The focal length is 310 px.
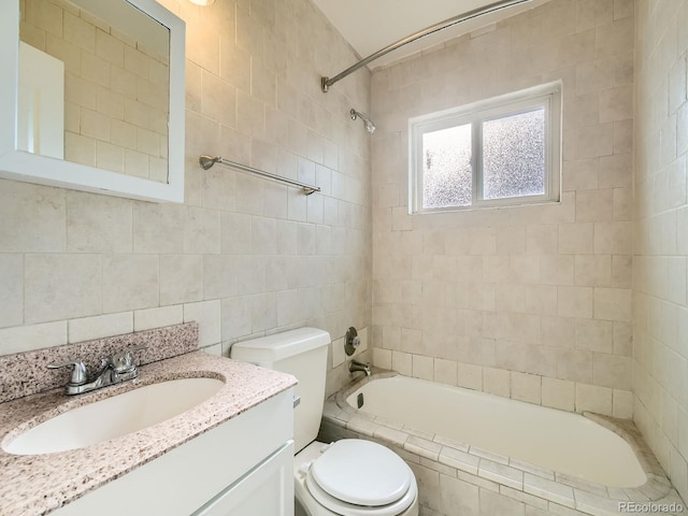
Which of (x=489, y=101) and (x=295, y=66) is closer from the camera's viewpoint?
(x=295, y=66)

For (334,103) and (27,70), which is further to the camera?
(334,103)

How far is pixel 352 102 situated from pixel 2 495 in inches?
90.8

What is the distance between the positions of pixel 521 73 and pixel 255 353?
7.19ft

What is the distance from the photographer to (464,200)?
7.06ft

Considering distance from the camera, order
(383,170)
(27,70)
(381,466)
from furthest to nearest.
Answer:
(383,170) → (381,466) → (27,70)

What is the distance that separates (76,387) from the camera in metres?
0.80

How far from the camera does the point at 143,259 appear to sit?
1.04 metres

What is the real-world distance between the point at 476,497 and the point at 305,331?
3.26 ft

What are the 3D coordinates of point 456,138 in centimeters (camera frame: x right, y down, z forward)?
(80, -86, 220)

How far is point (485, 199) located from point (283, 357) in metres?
1.65

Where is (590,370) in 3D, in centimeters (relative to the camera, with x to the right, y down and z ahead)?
(138, 63, 172)

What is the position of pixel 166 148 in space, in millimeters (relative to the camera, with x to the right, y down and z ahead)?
(-593, -364, 1026)

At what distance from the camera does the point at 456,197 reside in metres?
2.19

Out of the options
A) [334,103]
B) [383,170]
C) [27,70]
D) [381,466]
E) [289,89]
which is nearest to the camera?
[27,70]

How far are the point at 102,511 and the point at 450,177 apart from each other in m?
2.29

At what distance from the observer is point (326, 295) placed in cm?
189

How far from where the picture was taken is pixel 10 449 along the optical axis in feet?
2.00

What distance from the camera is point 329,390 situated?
1.91m

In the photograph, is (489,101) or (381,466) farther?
(489,101)

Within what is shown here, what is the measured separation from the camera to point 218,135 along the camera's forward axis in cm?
127

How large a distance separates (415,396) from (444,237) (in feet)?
3.66

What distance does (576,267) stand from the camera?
1.74m
